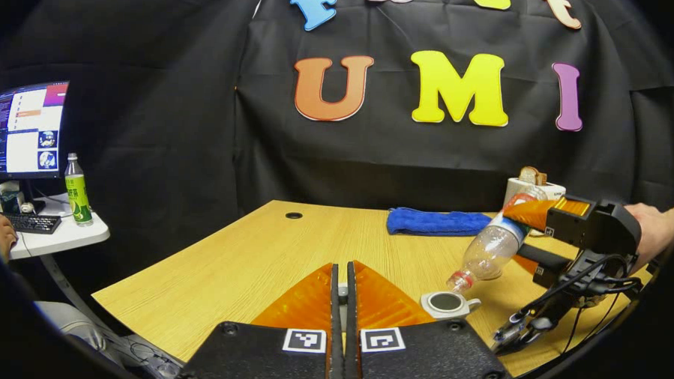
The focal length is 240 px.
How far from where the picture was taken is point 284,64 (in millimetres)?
849

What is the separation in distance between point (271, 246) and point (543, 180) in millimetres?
777

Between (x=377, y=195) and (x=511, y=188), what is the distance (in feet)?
1.52

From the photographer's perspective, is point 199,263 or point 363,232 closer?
point 199,263

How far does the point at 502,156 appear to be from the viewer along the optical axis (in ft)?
2.16

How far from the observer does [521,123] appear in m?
0.61

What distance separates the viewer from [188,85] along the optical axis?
2.229 feet

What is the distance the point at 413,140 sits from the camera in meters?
0.75

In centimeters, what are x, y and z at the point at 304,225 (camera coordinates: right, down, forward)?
(-9.0, 11.4, 64.5)

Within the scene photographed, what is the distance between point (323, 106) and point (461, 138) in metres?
0.51

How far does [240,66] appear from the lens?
86.2cm

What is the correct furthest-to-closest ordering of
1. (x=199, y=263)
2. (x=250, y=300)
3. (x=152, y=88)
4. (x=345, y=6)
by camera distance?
(x=345, y=6)
(x=152, y=88)
(x=199, y=263)
(x=250, y=300)

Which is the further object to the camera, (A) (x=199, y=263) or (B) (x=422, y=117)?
(B) (x=422, y=117)

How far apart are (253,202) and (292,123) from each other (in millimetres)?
407

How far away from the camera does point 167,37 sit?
0.53 m

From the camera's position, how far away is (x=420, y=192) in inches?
30.40

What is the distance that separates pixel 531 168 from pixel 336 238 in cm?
63.3

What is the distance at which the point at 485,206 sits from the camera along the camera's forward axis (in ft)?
2.37

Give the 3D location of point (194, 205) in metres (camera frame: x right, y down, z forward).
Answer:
(-0.533, 0.082, 0.787)

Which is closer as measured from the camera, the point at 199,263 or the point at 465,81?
the point at 199,263

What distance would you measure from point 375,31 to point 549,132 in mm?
798

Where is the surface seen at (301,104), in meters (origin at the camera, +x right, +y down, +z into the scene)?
(-0.139, -0.364, 0.848)

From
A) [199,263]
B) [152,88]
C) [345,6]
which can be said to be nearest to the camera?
[199,263]
